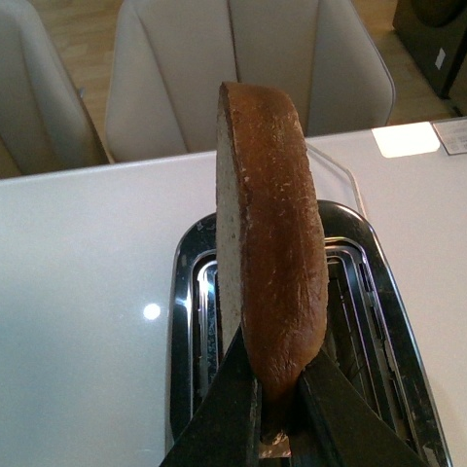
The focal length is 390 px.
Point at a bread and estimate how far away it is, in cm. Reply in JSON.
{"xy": [271, 260], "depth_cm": 7.8}
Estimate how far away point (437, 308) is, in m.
0.436
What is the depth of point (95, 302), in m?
0.477
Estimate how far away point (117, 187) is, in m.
0.583
